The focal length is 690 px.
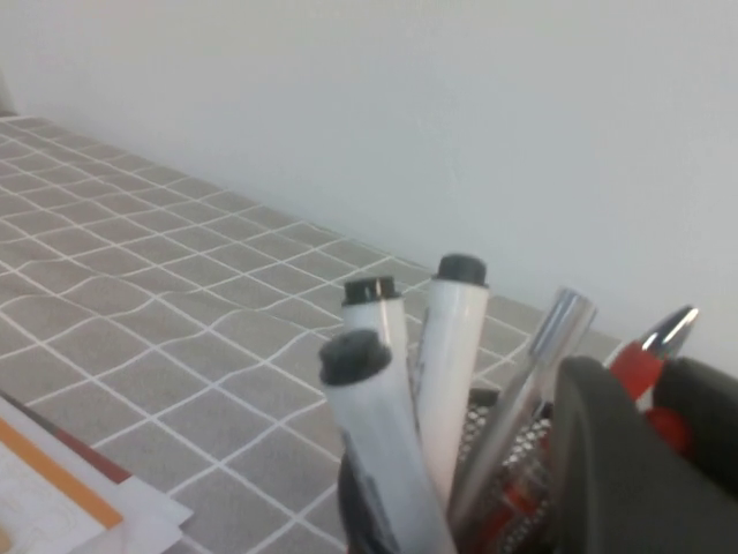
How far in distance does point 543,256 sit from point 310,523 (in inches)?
11.44

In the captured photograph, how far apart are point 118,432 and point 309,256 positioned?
253mm

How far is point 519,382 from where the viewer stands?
20.3cm

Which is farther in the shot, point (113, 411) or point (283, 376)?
point (283, 376)

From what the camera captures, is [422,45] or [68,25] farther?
[68,25]

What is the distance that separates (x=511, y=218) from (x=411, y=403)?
384 millimetres

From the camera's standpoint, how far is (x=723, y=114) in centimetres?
40.4

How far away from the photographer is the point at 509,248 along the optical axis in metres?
0.52

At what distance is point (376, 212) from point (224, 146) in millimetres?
187

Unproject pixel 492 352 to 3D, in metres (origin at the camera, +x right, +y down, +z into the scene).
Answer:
(0.086, 0.044, 0.448)

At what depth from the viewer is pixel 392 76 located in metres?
0.53

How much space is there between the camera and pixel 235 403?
362 millimetres

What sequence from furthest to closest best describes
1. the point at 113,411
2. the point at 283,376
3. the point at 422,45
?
the point at 422,45 → the point at 283,376 → the point at 113,411

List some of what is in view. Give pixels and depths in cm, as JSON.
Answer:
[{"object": "red pen", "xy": [663, 339], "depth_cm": 21.5}, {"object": "silver pen", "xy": [542, 359], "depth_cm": 20.0}, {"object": "markers", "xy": [450, 359], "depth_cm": 18.3}, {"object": "holder", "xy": [522, 440], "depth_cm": 20.5}]

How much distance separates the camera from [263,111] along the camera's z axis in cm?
63.0

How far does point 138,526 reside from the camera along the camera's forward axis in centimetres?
27.3

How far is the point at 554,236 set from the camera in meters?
0.50

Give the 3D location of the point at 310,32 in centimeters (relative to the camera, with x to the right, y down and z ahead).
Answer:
(-4.0, -20.4, 56.7)
